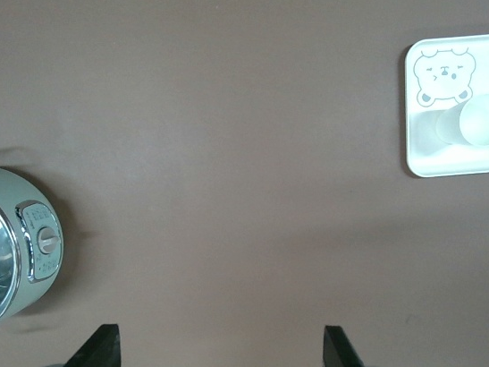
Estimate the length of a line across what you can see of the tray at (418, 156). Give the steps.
Actual size ≈ 22.2 cm
Edge pixels: (465, 37), (465, 174)
Size in the image = 174 - 37 = 137 px
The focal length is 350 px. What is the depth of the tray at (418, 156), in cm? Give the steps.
Depth = focal length × actual size / size in the image = 350 × 22.2 / 137 = 56.7 cm
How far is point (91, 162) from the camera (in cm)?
58.3
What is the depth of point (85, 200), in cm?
59.1
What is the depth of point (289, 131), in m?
0.579
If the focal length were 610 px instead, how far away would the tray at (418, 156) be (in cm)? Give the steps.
Depth = focal length × actual size / size in the image = 610 × 22.2 / 137 = 98.8 cm
